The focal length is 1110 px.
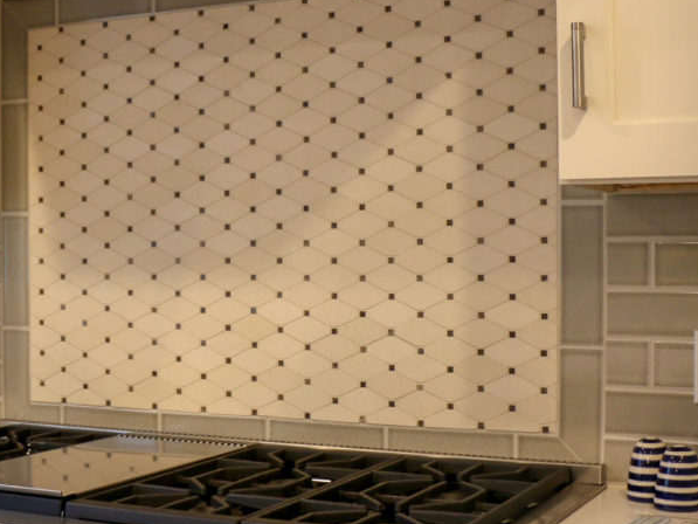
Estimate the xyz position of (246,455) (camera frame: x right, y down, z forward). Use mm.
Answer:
(-182, 341, 1951)

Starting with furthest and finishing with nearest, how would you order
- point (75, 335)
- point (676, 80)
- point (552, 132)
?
1. point (75, 335)
2. point (552, 132)
3. point (676, 80)

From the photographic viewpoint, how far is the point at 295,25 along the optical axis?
6.70 ft

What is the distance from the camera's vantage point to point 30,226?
2291mm

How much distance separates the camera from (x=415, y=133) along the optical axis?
1.95 m

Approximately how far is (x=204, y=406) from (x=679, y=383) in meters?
0.86

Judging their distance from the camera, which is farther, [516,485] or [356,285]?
[356,285]

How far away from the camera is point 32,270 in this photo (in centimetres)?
229

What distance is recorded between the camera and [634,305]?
183cm

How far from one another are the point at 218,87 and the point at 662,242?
853mm

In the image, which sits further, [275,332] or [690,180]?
[275,332]

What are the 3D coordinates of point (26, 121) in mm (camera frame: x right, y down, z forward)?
(-683, -299, 2300)

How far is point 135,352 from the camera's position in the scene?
220 cm

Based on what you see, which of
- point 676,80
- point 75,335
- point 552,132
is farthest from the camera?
point 75,335

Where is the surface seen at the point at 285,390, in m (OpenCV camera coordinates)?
(-0.12, 0.24, 2.06)

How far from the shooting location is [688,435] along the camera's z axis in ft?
5.94

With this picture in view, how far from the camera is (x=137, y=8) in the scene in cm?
218

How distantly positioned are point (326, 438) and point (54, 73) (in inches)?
37.4

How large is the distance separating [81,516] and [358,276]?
0.70 m

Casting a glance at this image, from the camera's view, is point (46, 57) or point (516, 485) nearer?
point (516, 485)

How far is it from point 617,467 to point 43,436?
1.07m

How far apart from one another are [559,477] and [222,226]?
0.77 m

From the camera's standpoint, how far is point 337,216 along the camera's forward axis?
201cm
